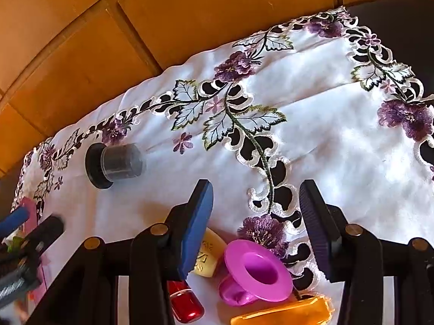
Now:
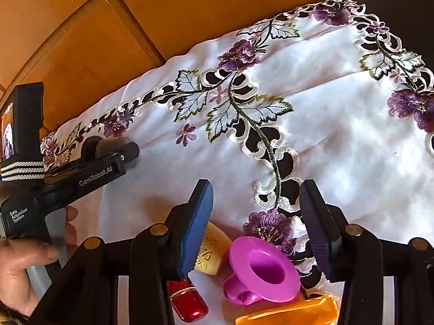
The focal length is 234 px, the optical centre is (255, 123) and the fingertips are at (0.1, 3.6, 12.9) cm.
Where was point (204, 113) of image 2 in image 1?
[201, 122]
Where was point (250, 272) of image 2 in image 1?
[245, 273]
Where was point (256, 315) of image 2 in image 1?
[250, 315]
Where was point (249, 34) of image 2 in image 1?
[245, 46]
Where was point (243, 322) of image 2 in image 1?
[238, 322]
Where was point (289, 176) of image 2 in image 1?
[281, 183]
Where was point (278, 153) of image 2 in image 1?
[271, 161]
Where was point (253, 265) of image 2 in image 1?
[248, 267]
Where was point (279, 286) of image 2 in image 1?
[273, 287]
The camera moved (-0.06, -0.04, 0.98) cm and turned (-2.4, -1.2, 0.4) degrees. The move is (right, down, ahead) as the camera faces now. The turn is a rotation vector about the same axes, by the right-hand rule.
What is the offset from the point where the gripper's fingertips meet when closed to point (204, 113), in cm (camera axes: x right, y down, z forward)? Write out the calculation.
Match in image 1: (201, 122)
Lens distortion: small
With the camera's turn undone = (201, 122) rotated by (2.4, 1.2, -0.4) degrees = (206, 113)
Shift in x = 206 − 204 = 2 px, too small to triangulate
Estimated depth ≈ 26.9 cm
Right of the camera = (x − centre x) × depth ÷ focal length = (204 − 255) × 26.9 ÷ 234 = -5.9 cm
Down from the camera = (y − centre y) × depth ÷ focal length = (113 − 123) × 26.9 ÷ 234 = -1.1 cm
Offset = (right, down, depth) − fingertips = (-5.9, -1.1, 26.9) − (0.1, 3.6, 12.9) = (-6.0, -4.7, 14.0) cm
Between the fingers? no
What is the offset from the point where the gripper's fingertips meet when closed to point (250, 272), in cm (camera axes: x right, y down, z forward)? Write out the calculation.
Match in image 1: (245, 273)
Lens distortion: too large to triangulate
Estimated depth ≈ 12.2 cm
Right of the camera ≈ -0.3 cm
Down from the camera ≈ 9.2 cm
Offset = (right, down, depth) − fingertips = (-0.3, 9.2, 12.2) − (0.1, 3.6, 12.9) = (-0.4, 5.6, -0.7) cm
Between the fingers? no
